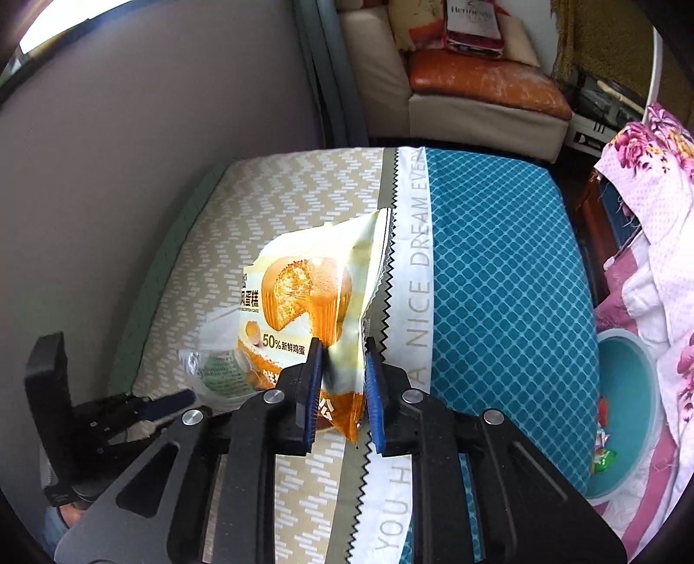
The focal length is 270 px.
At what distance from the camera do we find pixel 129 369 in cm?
26.2

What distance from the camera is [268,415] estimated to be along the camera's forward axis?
70 mm

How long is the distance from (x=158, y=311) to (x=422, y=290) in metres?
0.328

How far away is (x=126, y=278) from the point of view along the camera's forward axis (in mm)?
346

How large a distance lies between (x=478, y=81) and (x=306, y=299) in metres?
0.999

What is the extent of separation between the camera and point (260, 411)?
71 millimetres

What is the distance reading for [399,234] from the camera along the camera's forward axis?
0.276 meters

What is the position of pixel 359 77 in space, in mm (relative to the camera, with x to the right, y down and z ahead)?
(61, -708, 734)

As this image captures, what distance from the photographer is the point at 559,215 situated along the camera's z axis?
0.806 feet

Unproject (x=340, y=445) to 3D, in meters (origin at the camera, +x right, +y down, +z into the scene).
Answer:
(-0.001, 0.135, 0.188)

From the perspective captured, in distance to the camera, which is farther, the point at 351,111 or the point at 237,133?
the point at 351,111

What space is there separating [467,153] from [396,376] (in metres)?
0.354

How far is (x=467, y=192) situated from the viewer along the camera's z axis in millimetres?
290

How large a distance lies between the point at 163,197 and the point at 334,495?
0.524m

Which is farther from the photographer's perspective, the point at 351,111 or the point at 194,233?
the point at 351,111

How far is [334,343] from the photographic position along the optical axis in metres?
0.120

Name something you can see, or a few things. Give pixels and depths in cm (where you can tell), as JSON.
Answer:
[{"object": "teal basin", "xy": [629, 347]}, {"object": "bed", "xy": [304, 195], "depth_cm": 33.7}, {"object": "yellow-and-orange cake wrapper", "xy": [304, 295], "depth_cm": 13.8}, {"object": "floral quilt", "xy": [651, 174]}]

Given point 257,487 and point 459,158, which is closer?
point 257,487
